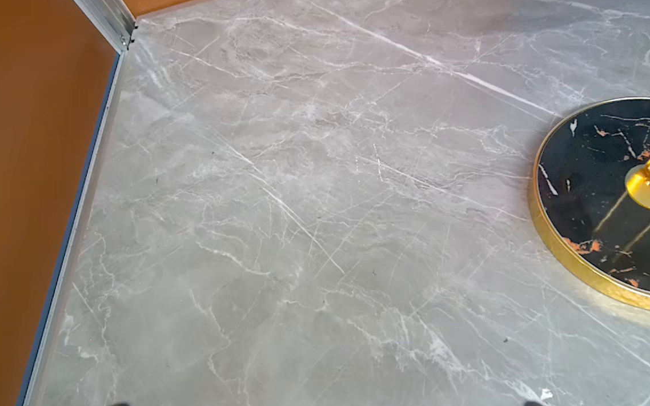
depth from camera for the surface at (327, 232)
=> 34 centimeters.
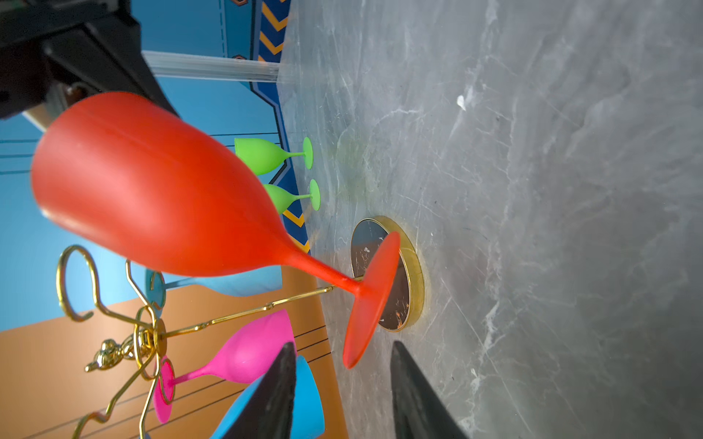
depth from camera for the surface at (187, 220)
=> 11 centimeters.
